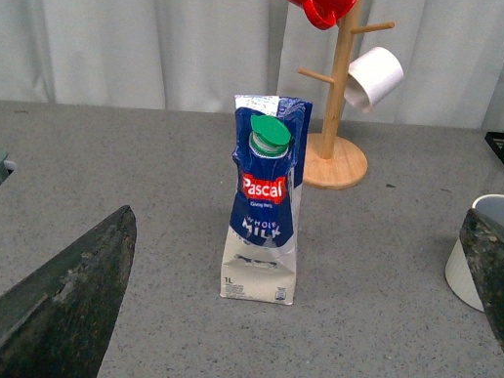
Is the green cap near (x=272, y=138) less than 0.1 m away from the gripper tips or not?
no
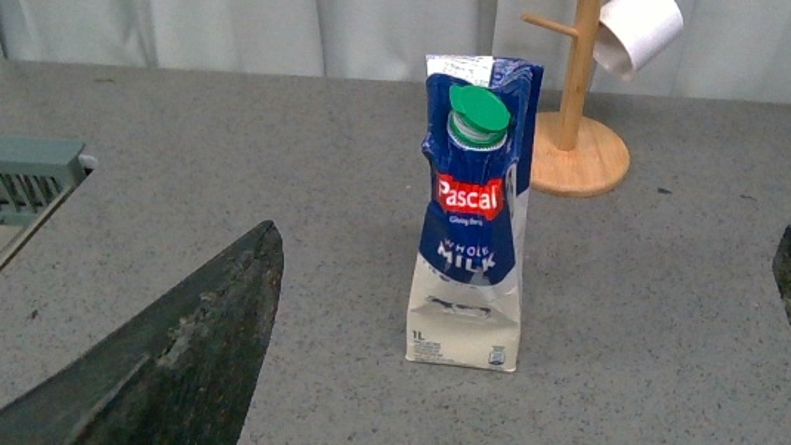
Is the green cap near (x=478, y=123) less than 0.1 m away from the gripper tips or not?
no
